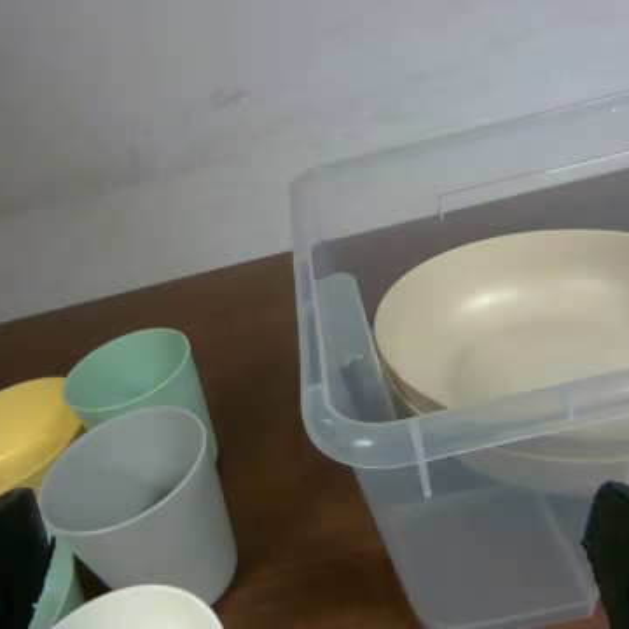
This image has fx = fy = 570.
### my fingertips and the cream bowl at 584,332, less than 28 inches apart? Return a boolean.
True

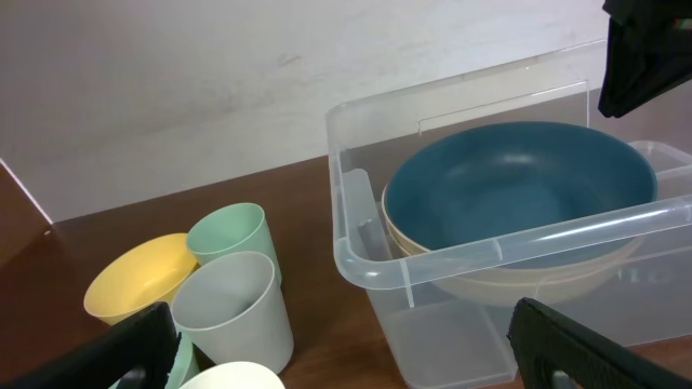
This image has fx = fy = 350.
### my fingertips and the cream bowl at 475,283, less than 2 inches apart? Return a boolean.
False

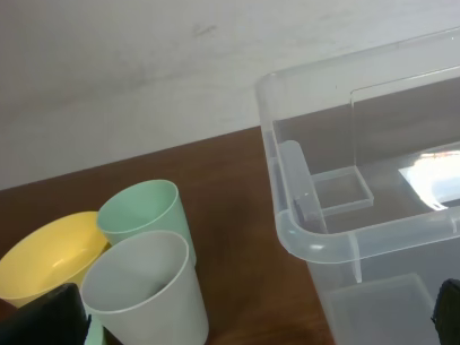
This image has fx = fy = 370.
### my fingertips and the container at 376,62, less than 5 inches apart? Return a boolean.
False

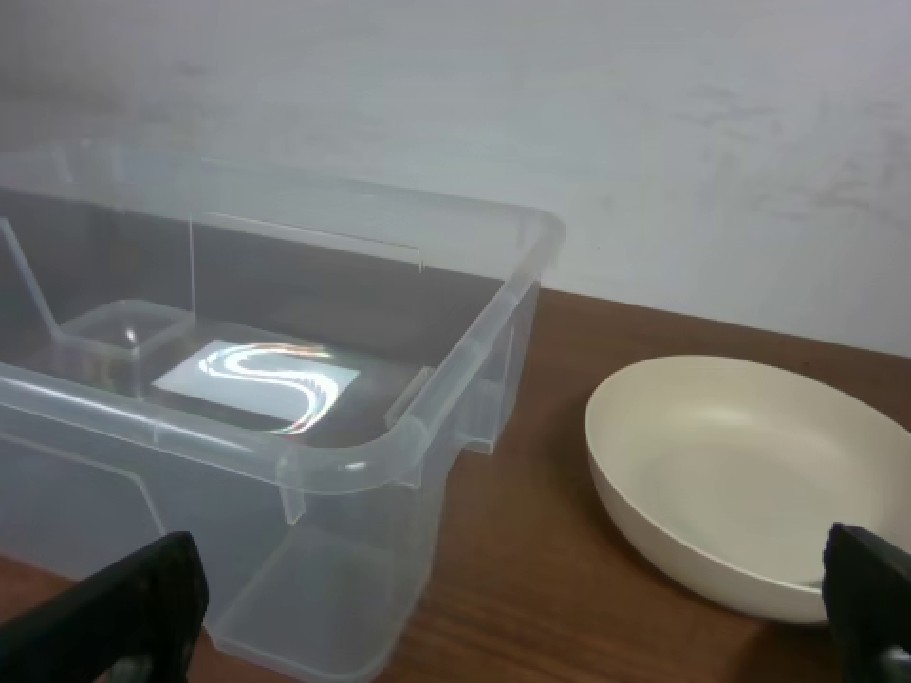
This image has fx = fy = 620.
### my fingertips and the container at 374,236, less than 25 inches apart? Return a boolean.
True

